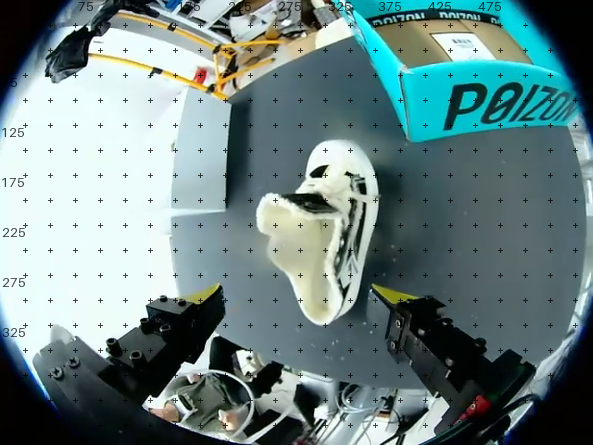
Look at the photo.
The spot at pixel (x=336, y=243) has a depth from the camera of 189mm.
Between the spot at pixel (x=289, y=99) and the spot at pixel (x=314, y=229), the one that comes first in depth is the spot at pixel (x=314, y=229).
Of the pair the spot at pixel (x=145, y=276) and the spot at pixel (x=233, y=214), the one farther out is the spot at pixel (x=145, y=276).
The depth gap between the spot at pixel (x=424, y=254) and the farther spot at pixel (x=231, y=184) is 210mm.
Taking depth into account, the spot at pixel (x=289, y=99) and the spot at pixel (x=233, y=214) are 276mm apart.
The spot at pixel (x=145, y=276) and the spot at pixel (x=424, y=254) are 1672mm apart.
